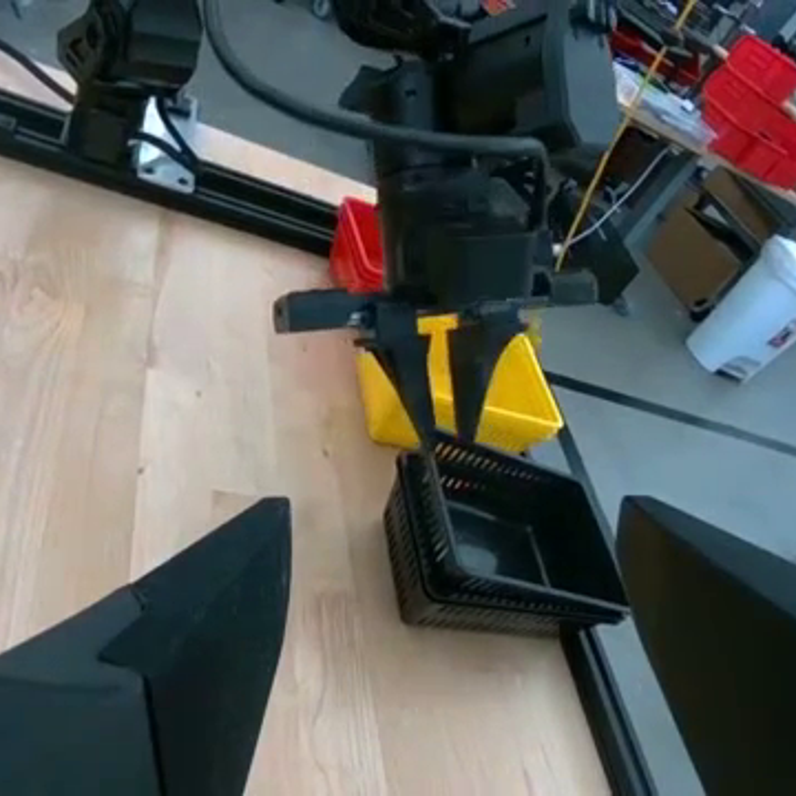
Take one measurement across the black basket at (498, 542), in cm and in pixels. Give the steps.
True size ≈ 11.9 cm
Edges: (497, 631), (513, 459)
Size in pixels = √((513 - 497)² + (631 - 459)²) = 173 px
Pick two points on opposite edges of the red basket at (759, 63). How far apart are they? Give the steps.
True size ≈ 27.0 cm
Edges: (732, 46), (794, 89)
Size in pixels = √((794 - 732)² + (89 - 46)²) = 75 px
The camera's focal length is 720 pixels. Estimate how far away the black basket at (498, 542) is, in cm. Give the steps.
Distance = focal length · true size / size in pixels = 720 · 11.9 / 173 = 49.5 cm
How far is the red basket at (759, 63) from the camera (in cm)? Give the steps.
Distance = focal length · true size / size in pixels = 720 · 27.0 / 75 = 259.2 cm
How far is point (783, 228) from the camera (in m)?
3.24
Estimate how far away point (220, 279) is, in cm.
60.2
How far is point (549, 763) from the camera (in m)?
0.43
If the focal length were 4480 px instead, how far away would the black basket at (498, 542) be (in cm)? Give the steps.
Distance = focal length · true size / size in pixels = 4480 · 11.9 / 173 = 308.2 cm
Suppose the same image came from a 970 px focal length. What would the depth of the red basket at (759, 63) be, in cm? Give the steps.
Distance = focal length · true size / size in pixels = 970 · 27.0 / 75 = 349.2 cm
